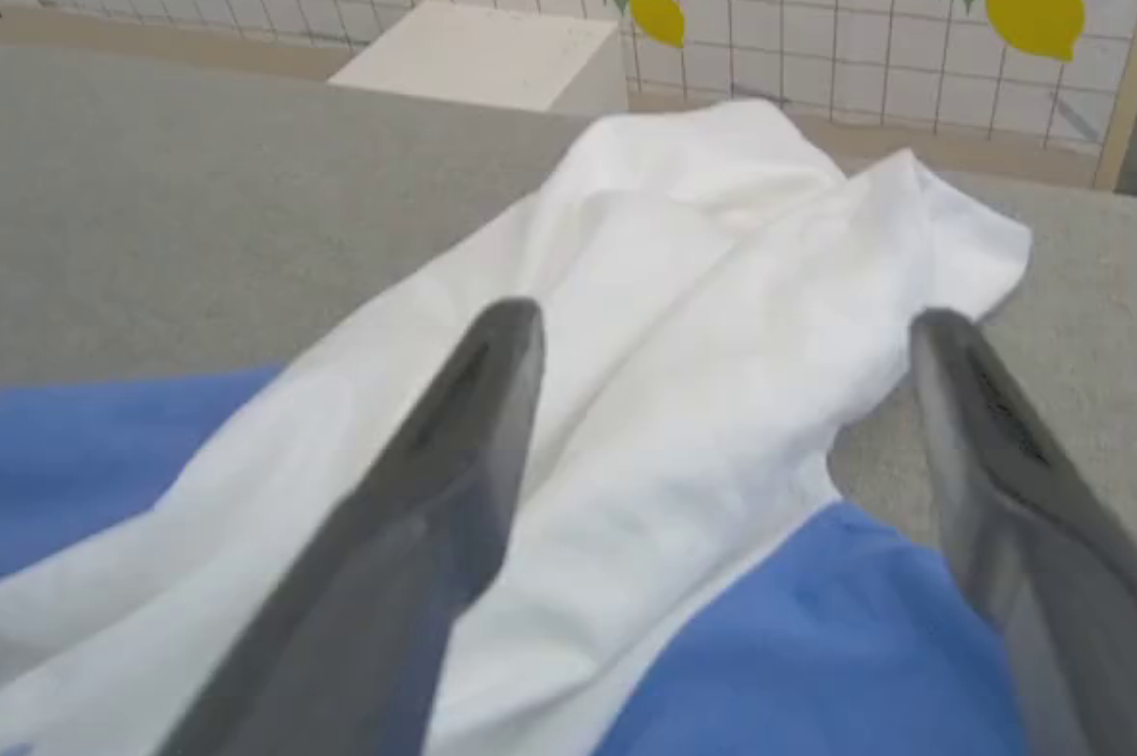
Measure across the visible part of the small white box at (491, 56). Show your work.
Real span: about 24.5 cm
Edges: (374, 42), (622, 72)
Span in pixels = sqrt((622 - 374)^2 + (72 - 42)^2) = 250 px
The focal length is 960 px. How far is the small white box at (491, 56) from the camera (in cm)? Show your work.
Depth = focal length * real span / span in pixels = 960 * 24.5 / 250 = 94.1 cm
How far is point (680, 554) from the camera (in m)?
0.19
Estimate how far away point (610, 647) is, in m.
0.18
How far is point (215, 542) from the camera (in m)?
0.19
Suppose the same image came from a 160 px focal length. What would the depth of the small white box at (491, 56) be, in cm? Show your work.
Depth = focal length * real span / span in pixels = 160 * 24.5 / 250 = 15.7 cm
